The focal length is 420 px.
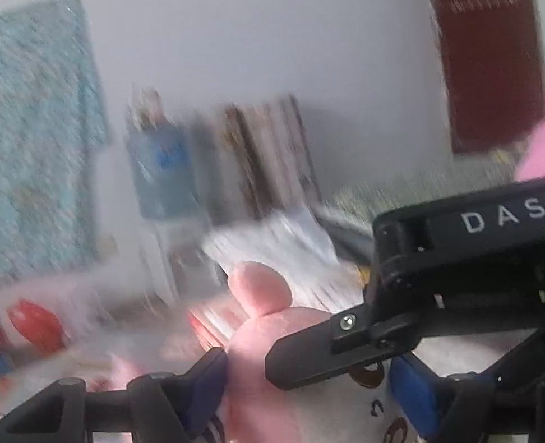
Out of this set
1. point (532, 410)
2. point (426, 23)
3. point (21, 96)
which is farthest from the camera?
point (426, 23)

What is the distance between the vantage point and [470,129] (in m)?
2.661

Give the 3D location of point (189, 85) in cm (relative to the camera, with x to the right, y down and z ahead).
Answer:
(-38.0, -61.8, 182.0)

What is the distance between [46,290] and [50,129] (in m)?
0.674

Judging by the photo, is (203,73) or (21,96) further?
(203,73)

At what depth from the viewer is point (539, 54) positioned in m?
2.095

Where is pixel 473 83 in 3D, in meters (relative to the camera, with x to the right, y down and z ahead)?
(1.348, -0.973, 2.541)

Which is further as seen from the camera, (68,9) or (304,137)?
(304,137)

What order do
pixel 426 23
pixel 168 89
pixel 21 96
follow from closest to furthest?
pixel 21 96 → pixel 168 89 → pixel 426 23

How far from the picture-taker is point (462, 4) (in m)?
2.406

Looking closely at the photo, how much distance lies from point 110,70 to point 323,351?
1.820 metres

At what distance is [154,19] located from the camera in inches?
66.97

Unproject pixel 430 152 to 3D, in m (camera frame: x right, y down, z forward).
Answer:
(1.074, -0.486, 2.718)

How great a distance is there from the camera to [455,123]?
108.00 inches

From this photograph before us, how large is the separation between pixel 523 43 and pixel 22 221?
9.559ft

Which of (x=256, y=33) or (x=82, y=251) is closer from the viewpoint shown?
(x=82, y=251)

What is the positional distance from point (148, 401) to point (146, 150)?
162.5 centimetres

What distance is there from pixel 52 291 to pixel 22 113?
759 millimetres

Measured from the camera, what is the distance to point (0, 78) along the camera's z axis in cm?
140.5

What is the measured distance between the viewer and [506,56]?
2284mm

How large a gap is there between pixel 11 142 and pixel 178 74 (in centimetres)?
79.0

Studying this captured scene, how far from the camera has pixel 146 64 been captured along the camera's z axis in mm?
1712

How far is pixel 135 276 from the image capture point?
71.88 inches
